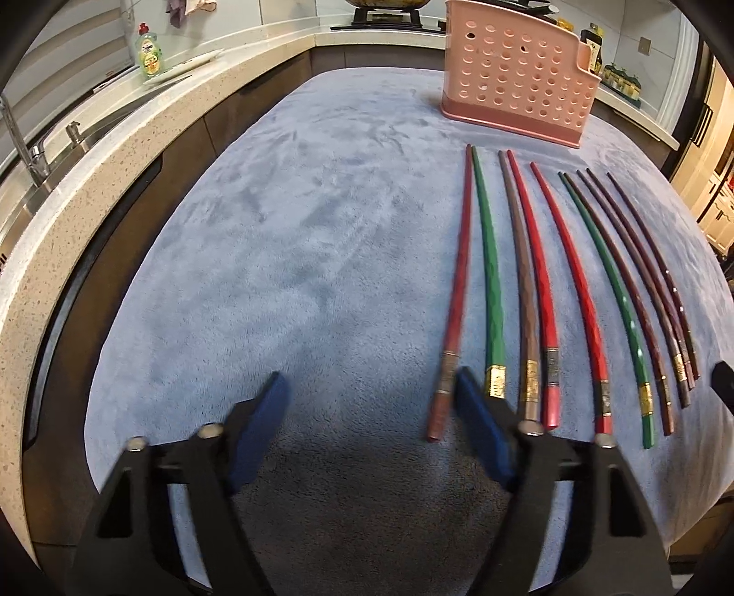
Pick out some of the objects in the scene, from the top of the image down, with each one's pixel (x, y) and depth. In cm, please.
- green chopstick: [495, 371]; 11.5 cm
- red chopstick: [551, 395]; 10.3 cm
- red chopstick: [440, 407]; 10.9 cm
- brown chopstick: [529, 409]; 10.2 cm

